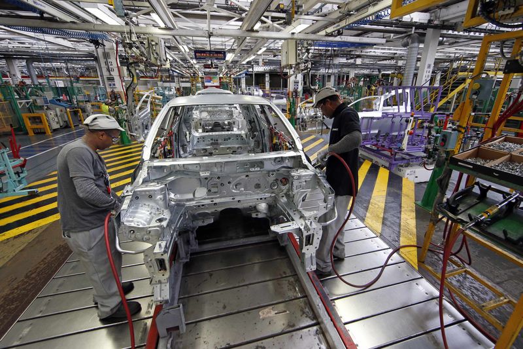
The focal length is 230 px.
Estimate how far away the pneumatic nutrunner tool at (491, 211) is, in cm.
147.3
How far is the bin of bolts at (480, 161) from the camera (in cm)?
175.6
